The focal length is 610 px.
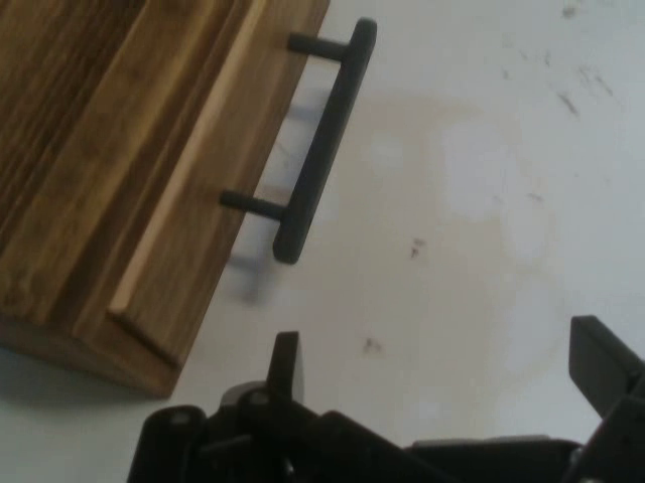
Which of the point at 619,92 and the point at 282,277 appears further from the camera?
the point at 619,92

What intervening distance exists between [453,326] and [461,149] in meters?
0.137

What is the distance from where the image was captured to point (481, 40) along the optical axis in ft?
1.607

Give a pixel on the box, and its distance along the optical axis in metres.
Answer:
[112,152], 0.296 metres

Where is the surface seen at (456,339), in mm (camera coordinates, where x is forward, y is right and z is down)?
(389, 85, 63)

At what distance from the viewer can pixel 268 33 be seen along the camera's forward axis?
0.374 m

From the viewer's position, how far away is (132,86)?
311 mm

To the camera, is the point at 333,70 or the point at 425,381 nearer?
the point at 425,381

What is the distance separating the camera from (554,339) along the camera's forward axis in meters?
0.386

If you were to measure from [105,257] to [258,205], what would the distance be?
0.106 m

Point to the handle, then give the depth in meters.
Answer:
(326, 141), 0.374 meters

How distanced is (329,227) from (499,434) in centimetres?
17.1

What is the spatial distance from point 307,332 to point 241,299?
0.051 m

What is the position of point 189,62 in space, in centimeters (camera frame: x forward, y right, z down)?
(32.2, -7.0, -9.4)

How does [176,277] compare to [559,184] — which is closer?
[176,277]

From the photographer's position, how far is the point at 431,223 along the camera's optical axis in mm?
425

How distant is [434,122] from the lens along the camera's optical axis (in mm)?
460

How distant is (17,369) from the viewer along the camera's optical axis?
39.3 centimetres

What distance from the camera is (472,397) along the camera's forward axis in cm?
37.3
